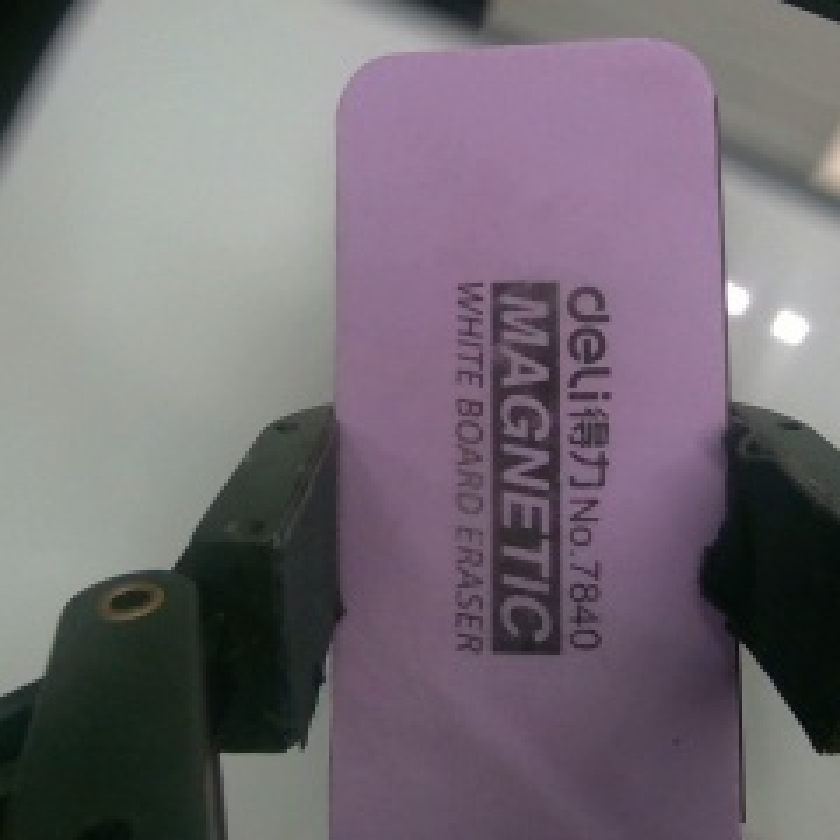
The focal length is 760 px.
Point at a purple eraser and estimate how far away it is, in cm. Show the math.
Pixel: (537, 715)
Edges: (341, 440), (719, 440)
Apparent size = 719 - 341 = 378 px
True size ~ 4.4 cm
Distance from the camera = focal length * true size / apparent size = 760 * 4.4 / 378 = 8.8 cm
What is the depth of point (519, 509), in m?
0.090
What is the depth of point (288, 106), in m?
0.147
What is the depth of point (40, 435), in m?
0.159
